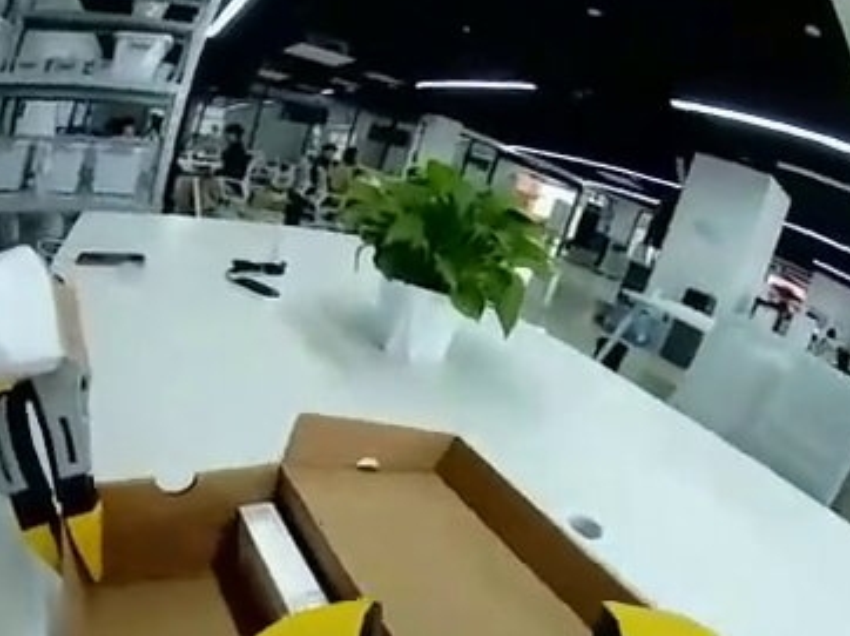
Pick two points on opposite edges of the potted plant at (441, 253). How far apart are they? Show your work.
Actual span ≈ 25.9 cm
Edges: (382, 274), (535, 221)
Apparent span = √((535 - 382)² + (274 - 221)²) = 162 px
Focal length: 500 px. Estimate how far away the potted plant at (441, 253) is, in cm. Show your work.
Depth = focal length × actual span / apparent span = 500 × 25.9 / 162 = 79.9 cm
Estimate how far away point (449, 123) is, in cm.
508.5
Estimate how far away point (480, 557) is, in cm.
33.8
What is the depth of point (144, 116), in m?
2.290
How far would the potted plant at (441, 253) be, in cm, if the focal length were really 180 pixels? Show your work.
Depth = focal length × actual span / apparent span = 180 × 25.9 / 162 = 28.8 cm
